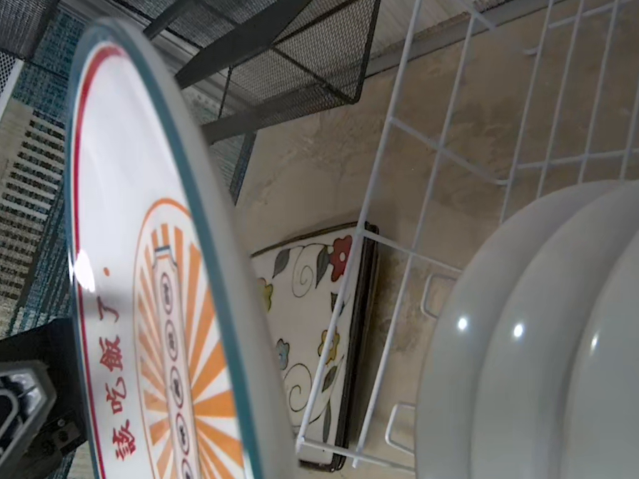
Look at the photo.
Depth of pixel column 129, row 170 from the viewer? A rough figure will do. Depth: 15cm.
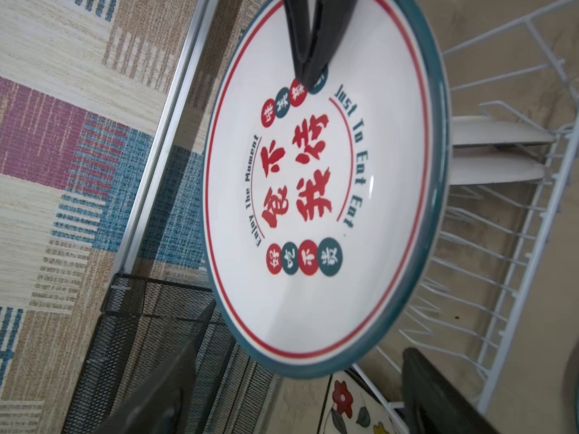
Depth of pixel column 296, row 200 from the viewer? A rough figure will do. Depth: 16cm.
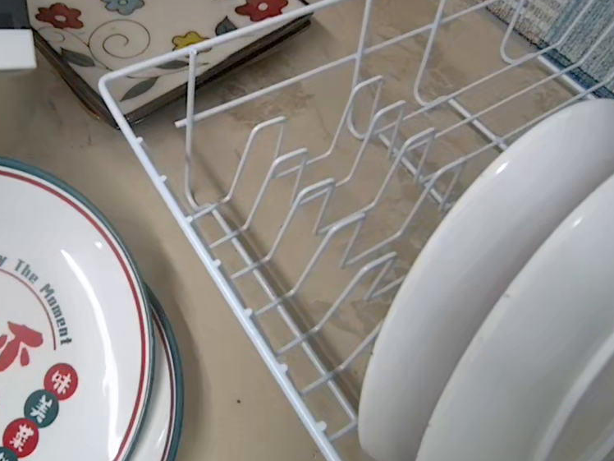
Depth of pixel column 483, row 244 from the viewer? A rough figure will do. Depth: 22cm.
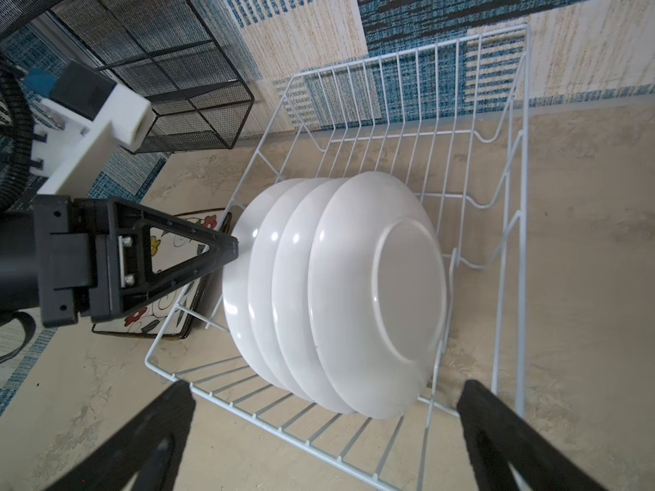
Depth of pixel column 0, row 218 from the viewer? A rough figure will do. Depth: 15cm.
